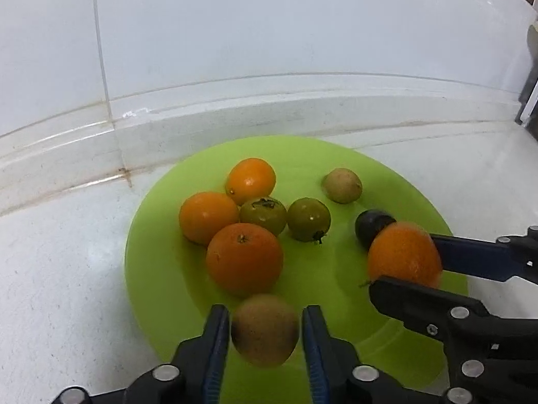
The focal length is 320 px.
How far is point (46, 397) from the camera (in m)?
0.123
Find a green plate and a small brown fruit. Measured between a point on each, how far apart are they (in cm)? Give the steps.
Green plate: at (165, 275), depth ≈ 16.6 cm
Small brown fruit: at (342, 185), depth ≈ 21.7 cm
Difference across the image ≈ 12.3 cm
Depth difference = 21.7 − 16.6 = 5.1 cm
Straight-line distance = √(difference across the image² + depth difference²) = √(12.3² + 5.1²) = 13.3 cm
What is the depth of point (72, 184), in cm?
22.2
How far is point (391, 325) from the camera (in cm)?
16.7
